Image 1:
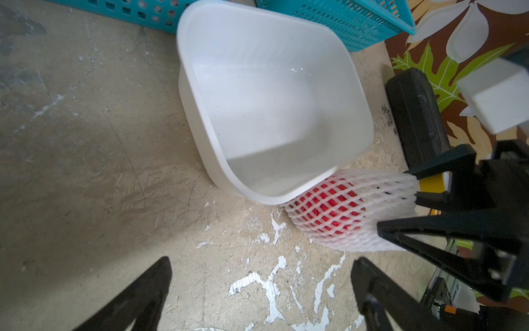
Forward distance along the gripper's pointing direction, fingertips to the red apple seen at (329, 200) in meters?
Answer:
0.083 m
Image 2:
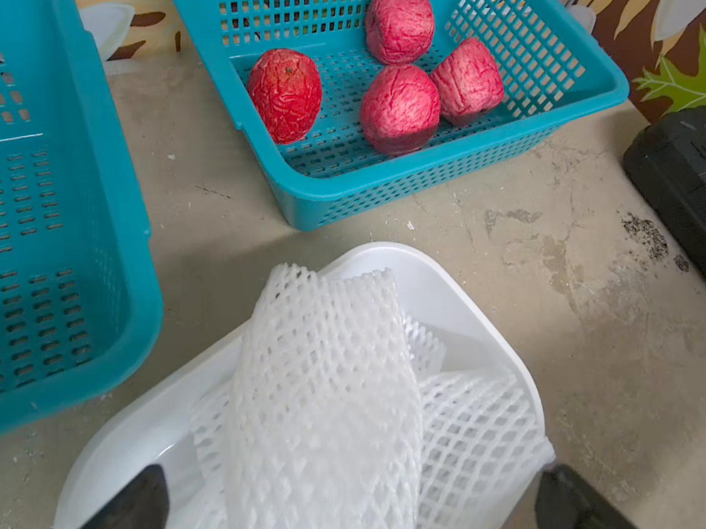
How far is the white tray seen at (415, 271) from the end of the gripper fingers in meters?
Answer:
0.205 m
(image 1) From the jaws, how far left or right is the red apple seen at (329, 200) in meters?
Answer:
right 0.064 m
